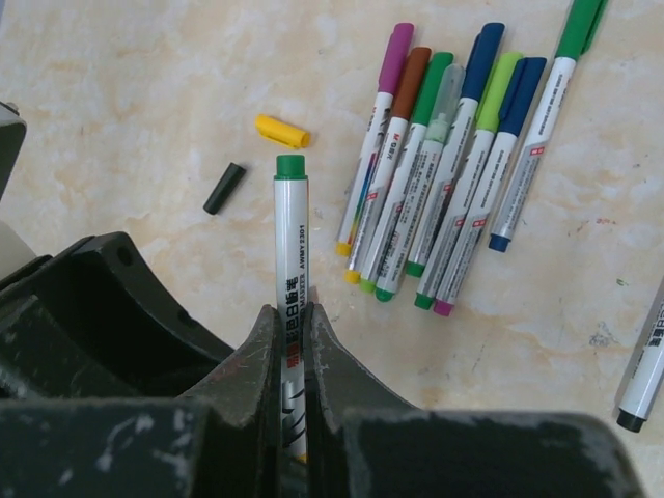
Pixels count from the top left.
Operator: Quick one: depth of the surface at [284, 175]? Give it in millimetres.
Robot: 136 mm
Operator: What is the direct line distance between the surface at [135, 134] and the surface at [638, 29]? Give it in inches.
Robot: 13.9 in
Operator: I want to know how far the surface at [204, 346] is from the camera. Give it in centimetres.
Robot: 16.2 cm
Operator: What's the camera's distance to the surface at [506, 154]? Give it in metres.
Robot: 0.233 m
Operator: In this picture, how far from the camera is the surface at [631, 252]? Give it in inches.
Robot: 8.4 in
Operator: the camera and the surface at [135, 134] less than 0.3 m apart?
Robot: No
